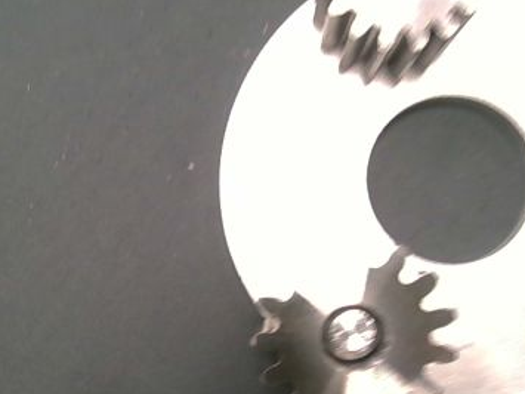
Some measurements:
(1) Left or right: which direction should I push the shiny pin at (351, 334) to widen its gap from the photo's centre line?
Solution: Right
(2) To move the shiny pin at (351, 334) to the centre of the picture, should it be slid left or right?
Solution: Left
